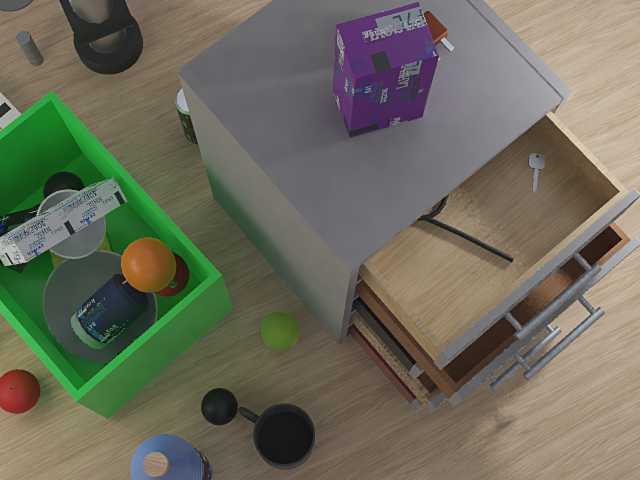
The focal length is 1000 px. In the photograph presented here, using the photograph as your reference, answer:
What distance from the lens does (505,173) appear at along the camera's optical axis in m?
1.272

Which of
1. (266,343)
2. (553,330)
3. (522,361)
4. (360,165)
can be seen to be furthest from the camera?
(266,343)

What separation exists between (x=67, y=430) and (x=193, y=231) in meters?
0.371

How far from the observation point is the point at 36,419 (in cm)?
156.0

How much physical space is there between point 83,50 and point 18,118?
278mm

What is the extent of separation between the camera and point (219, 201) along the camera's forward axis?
163.4 cm

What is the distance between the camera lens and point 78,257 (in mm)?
1504

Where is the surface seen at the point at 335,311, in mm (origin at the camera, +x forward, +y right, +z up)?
(1408, 22, -100)

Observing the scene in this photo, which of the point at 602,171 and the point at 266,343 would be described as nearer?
the point at 602,171

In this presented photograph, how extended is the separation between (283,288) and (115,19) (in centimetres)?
50.6

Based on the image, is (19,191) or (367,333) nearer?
(367,333)

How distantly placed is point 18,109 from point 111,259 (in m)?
0.350

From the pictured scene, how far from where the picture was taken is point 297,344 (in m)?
1.597

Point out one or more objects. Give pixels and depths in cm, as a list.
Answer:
- ball (219, 406): 151.2 cm
- jar (108, 312): 150.5 cm

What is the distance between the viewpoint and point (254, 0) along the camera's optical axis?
5.794ft

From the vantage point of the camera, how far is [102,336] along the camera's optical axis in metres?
1.521

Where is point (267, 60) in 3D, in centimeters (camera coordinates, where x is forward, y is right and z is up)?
(121.5, -6.4, 21.7)

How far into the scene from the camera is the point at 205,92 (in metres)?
1.202
